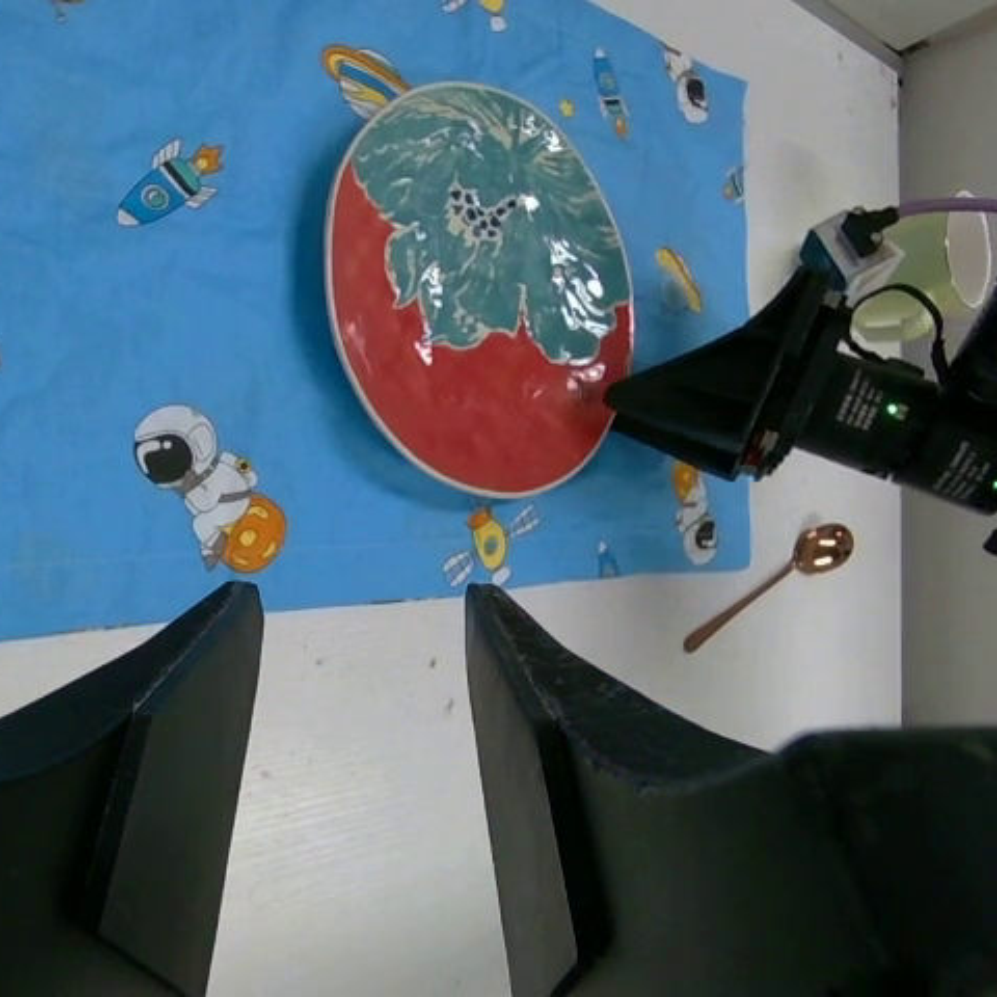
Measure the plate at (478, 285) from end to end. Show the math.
Actual span ≈ 21.3 cm
Edges: (479, 86), (479, 493)
Span in the image = 493 - 86 = 407 px
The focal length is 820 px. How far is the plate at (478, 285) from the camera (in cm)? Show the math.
Distance = focal length · actual span / span in the image = 820 · 21.3 / 407 = 42.9 cm
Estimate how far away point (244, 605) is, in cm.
13.6
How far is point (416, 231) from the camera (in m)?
0.408
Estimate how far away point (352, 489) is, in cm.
39.7
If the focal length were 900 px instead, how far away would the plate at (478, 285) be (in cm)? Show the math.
Distance = focal length · actual span / span in the image = 900 · 21.3 / 407 = 47.1 cm
